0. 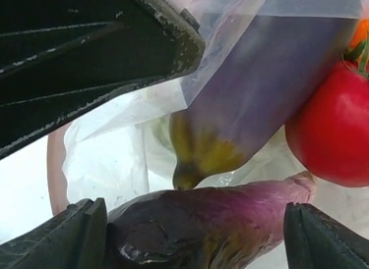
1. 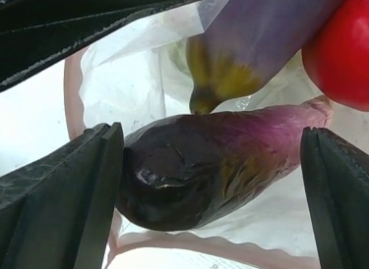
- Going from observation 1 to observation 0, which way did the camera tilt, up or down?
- Up
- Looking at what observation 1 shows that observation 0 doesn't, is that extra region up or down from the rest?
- Down
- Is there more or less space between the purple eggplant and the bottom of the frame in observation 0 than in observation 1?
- Less
